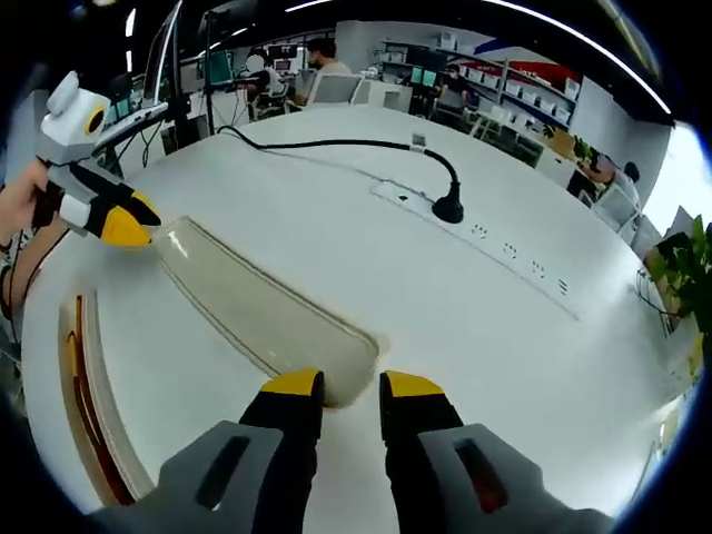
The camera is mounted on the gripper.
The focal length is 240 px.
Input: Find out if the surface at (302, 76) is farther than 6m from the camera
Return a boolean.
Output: false
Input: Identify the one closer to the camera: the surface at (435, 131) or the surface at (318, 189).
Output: the surface at (318, 189)
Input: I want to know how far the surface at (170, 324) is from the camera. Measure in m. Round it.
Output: 0.13m
